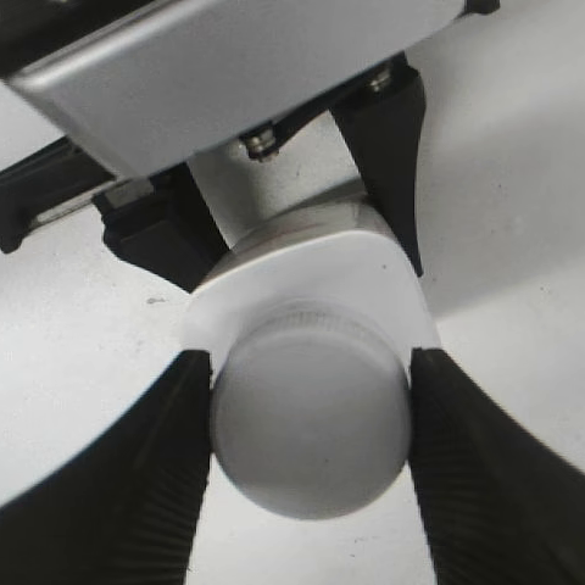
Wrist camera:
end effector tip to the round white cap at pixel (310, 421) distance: 0.017 m
